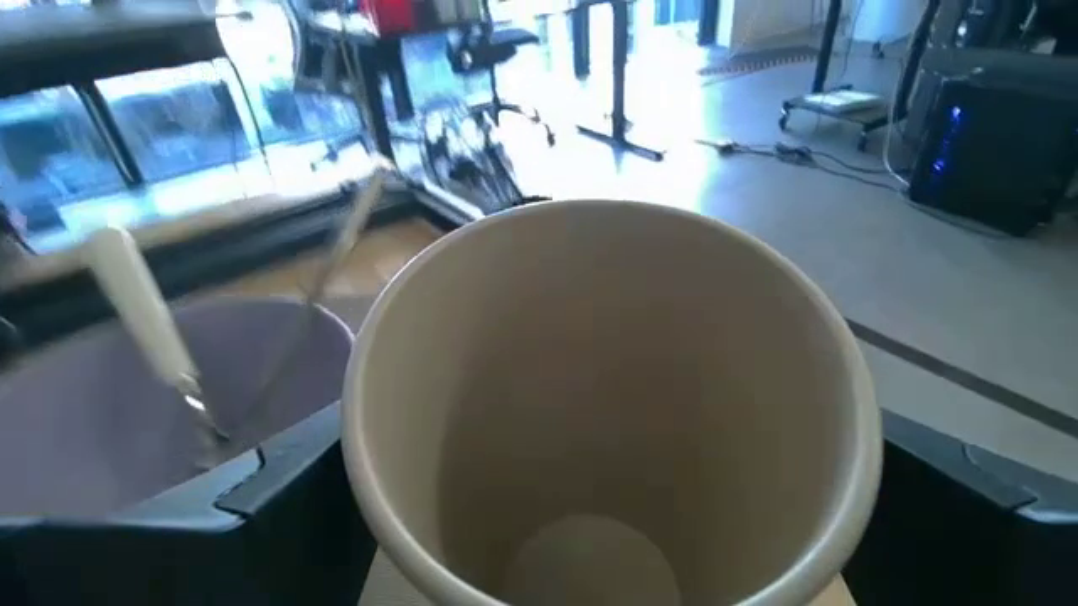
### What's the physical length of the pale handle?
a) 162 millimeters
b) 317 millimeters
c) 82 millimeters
c)

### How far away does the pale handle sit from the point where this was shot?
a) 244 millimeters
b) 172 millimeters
a)

